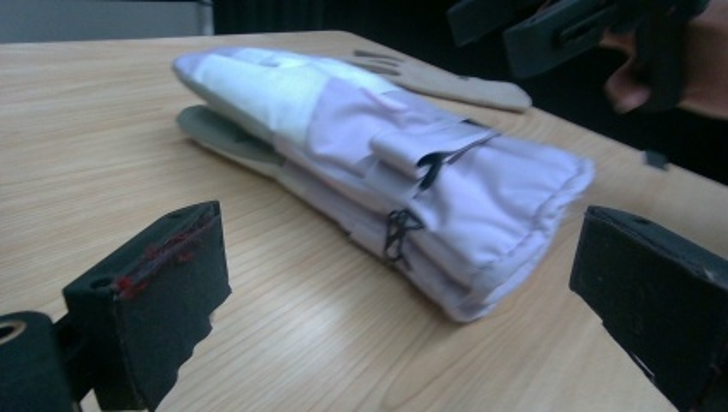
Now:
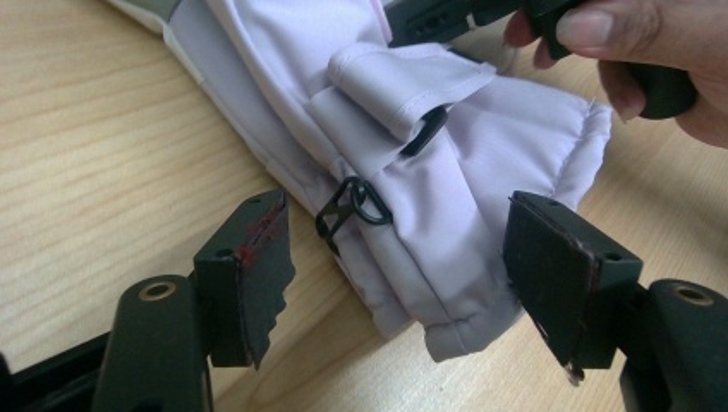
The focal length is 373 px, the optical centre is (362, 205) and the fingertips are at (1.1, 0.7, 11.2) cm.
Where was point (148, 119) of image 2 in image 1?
[276, 235]
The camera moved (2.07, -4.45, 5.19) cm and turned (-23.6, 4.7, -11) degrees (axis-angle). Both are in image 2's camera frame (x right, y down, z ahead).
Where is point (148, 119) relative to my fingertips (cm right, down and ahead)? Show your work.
Match in image 1: (276, 235)
Lens distortion: small
Without the rotation = (276, 235) rotated by (23.6, -4.7, 11) degrees = (247, 54)
Parallax in x = 247 − 148 = 99 px
Pixels from centre = 247 − 362 = -115 px
Depth = (focal length × move right − pixels from centre × move ahead) ÷ parallax = (373 × 2.07 − (-115) × 5.19) ÷ 99 = (772.11 − (-596.85)) ÷ 99 = 1368.96 ÷ 99 = 13.8 cm
Right of the camera = (x − centre x) × depth ÷ focal length = (148 − 362) × 13.8 ÷ 373 = -7.9 cm
Down from the camera = (y − centre y) × depth ÷ focal length = (119 − 205) × 13.8 ÷ 373 = -3.2 cm
Offset = (right, down, depth) − fingertips = (-7.9, -3.2, 13.8) − (1.1, 0.7, 11.2) = (-9.0, -3.9, 2.6) cm
Would closing now pinch that exact spot? no
